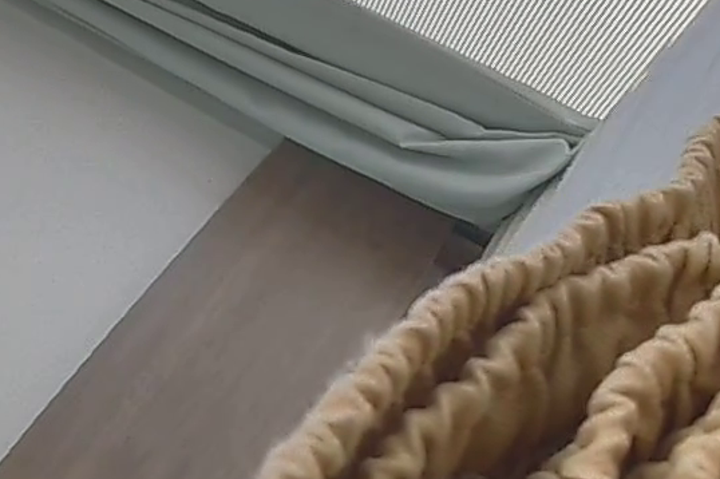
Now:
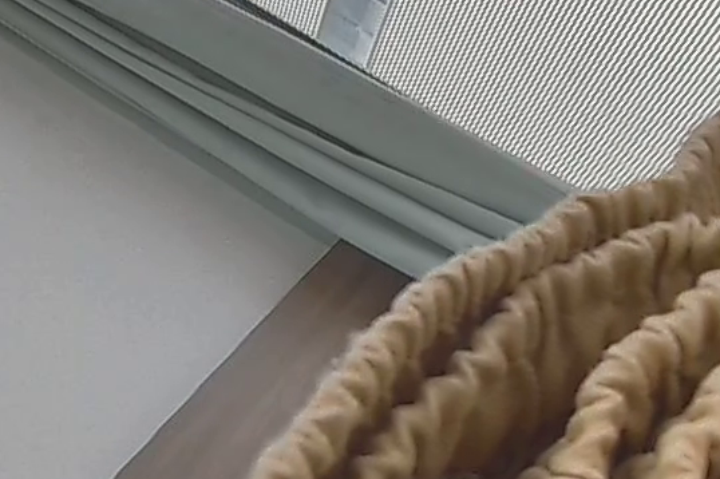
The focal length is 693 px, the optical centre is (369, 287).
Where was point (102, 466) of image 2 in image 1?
[61, 368]
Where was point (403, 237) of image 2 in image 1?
[348, 133]
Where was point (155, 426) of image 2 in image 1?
[111, 327]
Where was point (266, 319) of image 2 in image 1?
[213, 219]
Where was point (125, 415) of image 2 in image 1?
[81, 319]
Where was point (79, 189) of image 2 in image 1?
[24, 106]
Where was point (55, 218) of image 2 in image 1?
[2, 135]
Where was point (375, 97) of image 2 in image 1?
[314, 1]
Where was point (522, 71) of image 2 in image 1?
out of view
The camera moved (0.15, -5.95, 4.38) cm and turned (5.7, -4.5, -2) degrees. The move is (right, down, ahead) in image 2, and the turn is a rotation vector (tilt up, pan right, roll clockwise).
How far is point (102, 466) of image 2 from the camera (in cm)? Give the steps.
Same point in image 1: (61, 368)
Lens distortion: too large to triangulate
Depth by eye: about 101.6 cm
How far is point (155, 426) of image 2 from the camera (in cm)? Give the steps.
Same point in image 1: (111, 327)
Lens distortion: too large to triangulate
Depth by eye: about 108.0 cm
